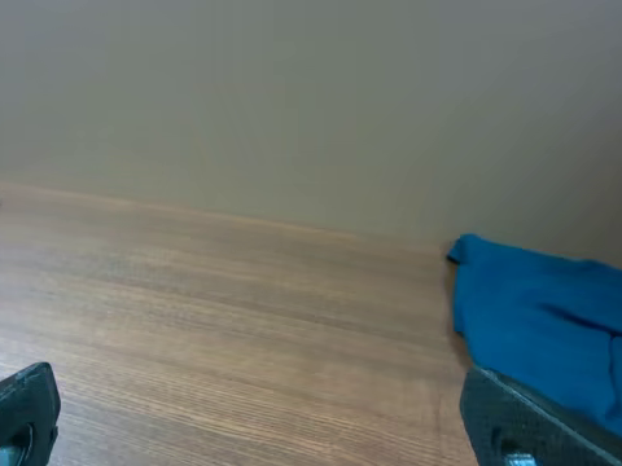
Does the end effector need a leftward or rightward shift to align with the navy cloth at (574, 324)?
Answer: Right
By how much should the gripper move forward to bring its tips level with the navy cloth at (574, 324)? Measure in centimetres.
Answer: 26.2cm
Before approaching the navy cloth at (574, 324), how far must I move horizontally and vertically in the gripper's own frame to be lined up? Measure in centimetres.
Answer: Right by 29.6cm, down by 17.9cm
